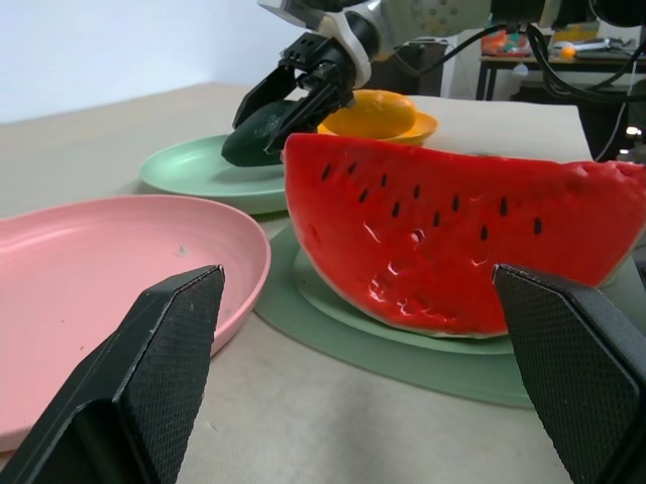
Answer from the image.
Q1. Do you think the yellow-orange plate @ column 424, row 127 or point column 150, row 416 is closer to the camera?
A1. Point column 150, row 416 is closest.

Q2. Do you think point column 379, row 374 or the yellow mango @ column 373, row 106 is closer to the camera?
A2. Point column 379, row 374 is closest.

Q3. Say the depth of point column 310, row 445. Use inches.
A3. Looks like 5.4 inches.

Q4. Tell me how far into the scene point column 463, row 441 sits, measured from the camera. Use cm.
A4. Point column 463, row 441 sits about 13.9 centimetres away.

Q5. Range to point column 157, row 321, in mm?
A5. 69 millimetres from the camera.

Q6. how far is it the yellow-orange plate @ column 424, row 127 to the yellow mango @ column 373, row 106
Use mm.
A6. The distance is about 70 millimetres.

